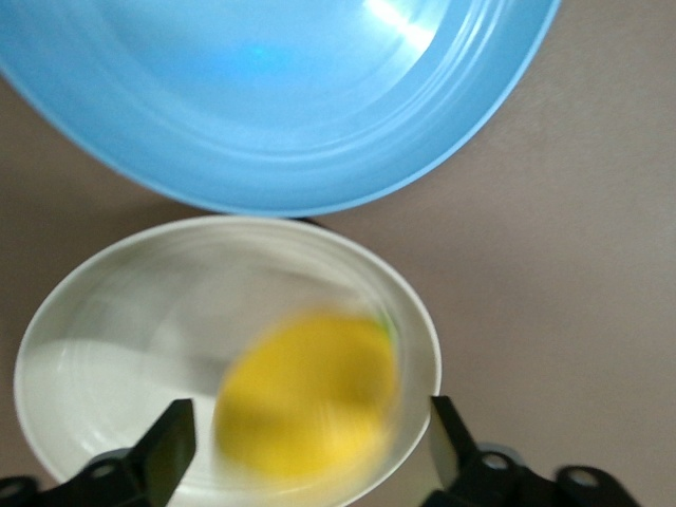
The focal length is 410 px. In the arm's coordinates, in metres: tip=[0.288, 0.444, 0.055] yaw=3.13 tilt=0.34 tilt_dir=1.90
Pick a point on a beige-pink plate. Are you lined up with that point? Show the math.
Beige-pink plate: pixel (95, 349)
Where the gripper would land: (308, 350)
Offset right in the image: about -0.099 m
Offset up in the image: about 0.004 m
Image right, in the arm's axes = (cos(yaw), sin(yaw)) = (cos(3.13), sin(3.13)) = (-1.000, 0.012)
Image up, in the arm's axes = (-sin(yaw), cos(yaw)) = (-0.012, -1.000)
Move = offset right * image right + offset up * image up = -0.099 * (-1.000, 0.012) + 0.004 * (-0.012, -1.000) = (0.099, -0.005) m
New position = tip + move = (0.288, 0.444) + (0.099, -0.005) = (0.387, 0.439) m
Length of the move = sqrt(0.099^2 + (-0.005)^2) = 0.099 m
Lined up (within 0.02 m)? 0.099 >= 0.02, so no
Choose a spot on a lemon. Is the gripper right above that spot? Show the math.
Lemon: pixel (308, 393)
Where the gripper would land: (308, 350)
Offset right in the image: about -0.001 m
Offset up in the image: about -0.018 m
Image right, in the arm's axes = (cos(yaw), sin(yaw)) = (cos(3.13), sin(3.13)) = (-1.000, 0.012)
Image up, in the arm's axes = (-sin(yaw), cos(yaw)) = (-0.012, -1.000)
Move = offset right * image right + offset up * image up = -0.001 * (-1.000, 0.012) + (-0.018) * (-0.012, -1.000) = (0.001, 0.018) m
New position = tip + move = (0.288, 0.444) + (0.001, 0.018) = (0.289, 0.462) m
Length of the move = sqrt(0.001^2 + 0.018^2) = 0.018 m
Lined up (within 0.02 m)? 0.018 < 0.02, so yes
